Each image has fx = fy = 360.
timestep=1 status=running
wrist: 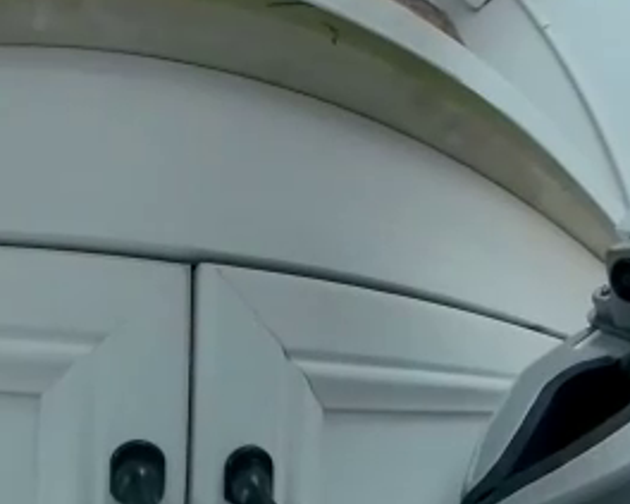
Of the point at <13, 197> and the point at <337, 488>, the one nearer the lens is the point at <13, 197>.
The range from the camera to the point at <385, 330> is 15.4cm.
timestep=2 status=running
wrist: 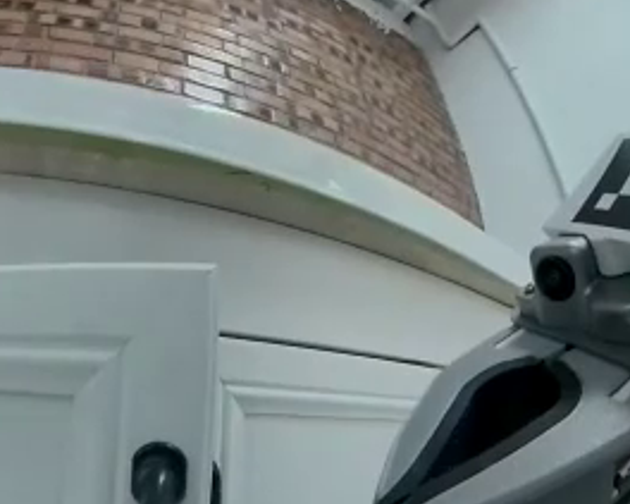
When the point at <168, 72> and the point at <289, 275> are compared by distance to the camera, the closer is the point at <289, 275>.
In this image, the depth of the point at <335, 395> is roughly 27.0cm.
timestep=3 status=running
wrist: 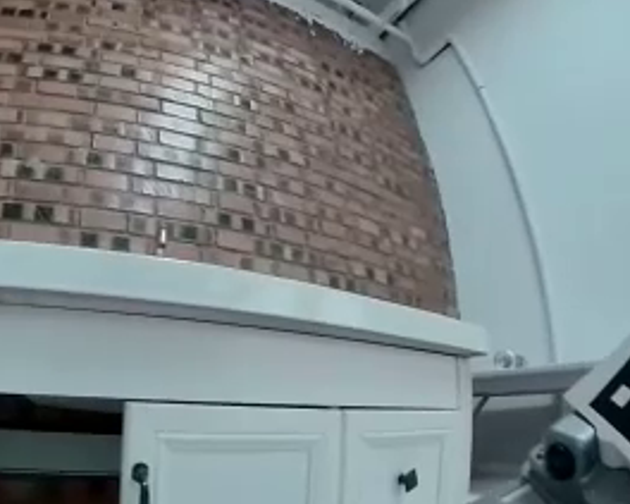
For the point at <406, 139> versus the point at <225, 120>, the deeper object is the point at <406, 139>.
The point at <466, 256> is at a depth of 174.4cm.
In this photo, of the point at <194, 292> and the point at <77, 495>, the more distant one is the point at <77, 495>.
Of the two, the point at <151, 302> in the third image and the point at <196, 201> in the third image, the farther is the point at <196, 201> in the third image.
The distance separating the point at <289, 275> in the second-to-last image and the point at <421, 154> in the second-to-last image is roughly 142.3cm.
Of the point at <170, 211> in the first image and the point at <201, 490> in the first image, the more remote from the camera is the point at <170, 211> in the first image.
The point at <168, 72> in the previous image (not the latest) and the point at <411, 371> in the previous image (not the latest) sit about 94.8cm from each other.
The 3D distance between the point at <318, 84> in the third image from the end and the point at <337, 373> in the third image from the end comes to 13.0cm.
